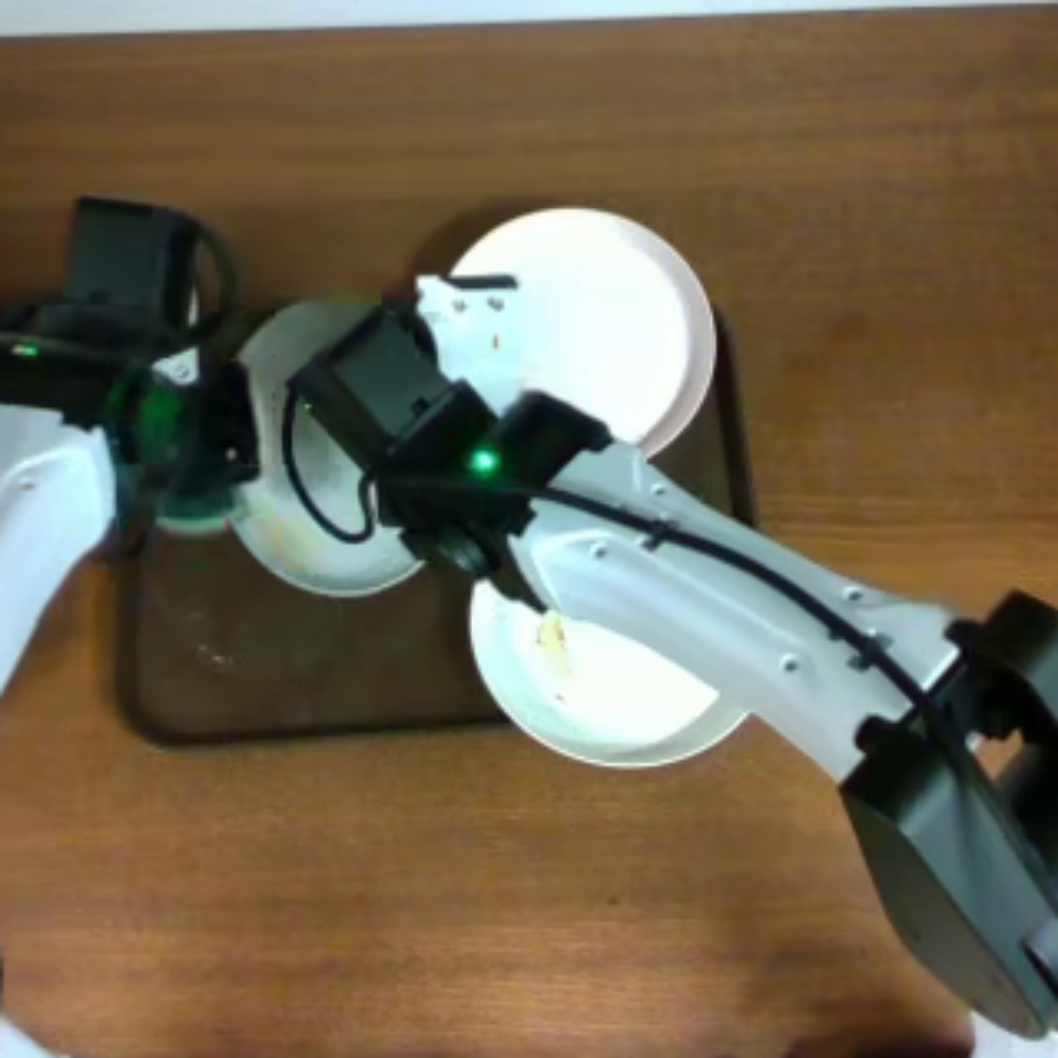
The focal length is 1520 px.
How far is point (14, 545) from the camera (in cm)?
53.2
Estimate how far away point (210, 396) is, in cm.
78.5
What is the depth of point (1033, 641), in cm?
47.5
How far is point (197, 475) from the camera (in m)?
0.783
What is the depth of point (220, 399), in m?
0.784
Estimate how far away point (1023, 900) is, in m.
0.473
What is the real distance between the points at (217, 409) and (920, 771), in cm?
44.1
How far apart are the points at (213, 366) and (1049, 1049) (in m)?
0.496
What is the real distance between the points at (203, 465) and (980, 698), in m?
0.425
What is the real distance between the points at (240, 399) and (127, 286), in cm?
13.3
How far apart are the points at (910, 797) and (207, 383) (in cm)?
45.1
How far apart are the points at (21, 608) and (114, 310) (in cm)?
17.1
